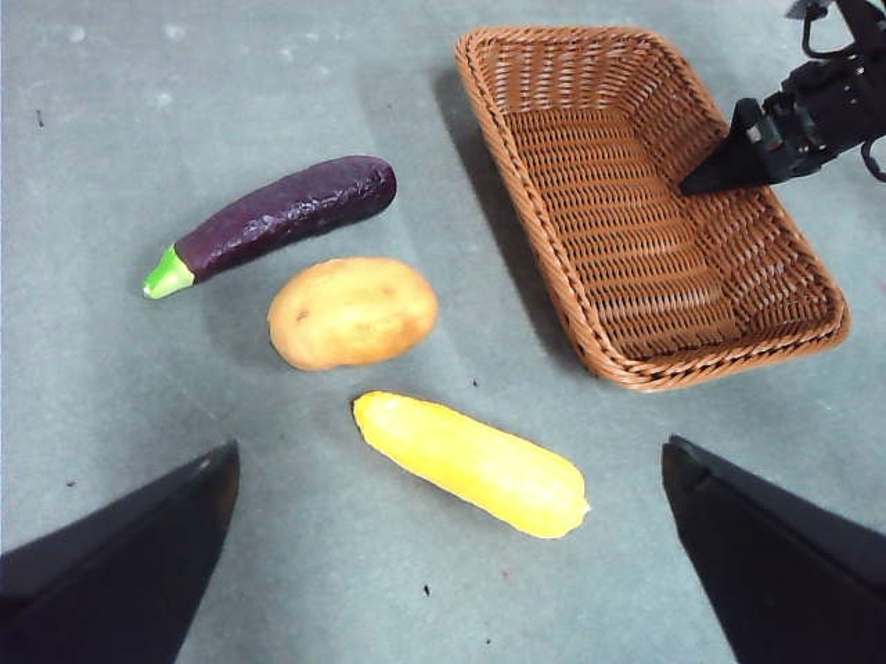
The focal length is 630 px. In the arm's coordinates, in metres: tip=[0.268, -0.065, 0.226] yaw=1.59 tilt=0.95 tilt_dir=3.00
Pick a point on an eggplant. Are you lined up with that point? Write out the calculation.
Eggplant: pixel (274, 213)
Going straight down, the gripper lands at: (360, 624)
Error right in the image ≈ -0.072 m
Error up in the image ≈ 0.219 m
Image right, in the arm's axes = (cos(yaw), sin(yaw)) = (cos(1.59), sin(1.59)) = (-0.019, 1.000)
Image up, in the arm's axes = (-sin(yaw), cos(yaw)) = (-1.000, -0.019)
Move = error right × image right + error up × image up = -0.072 × (-0.019, 1.000) + 0.219 × (-1.000, -0.019) = (-0.218, -0.076) m
Target = tip + move = (0.268, -0.065) + (-0.218, -0.076) = (0.050, -0.141) m
Length of the move = √((-0.218)² + (-0.076)²) = 0.231 m
Lined up (within 0.02 m)? 0.231 ≥ 0.02, so no
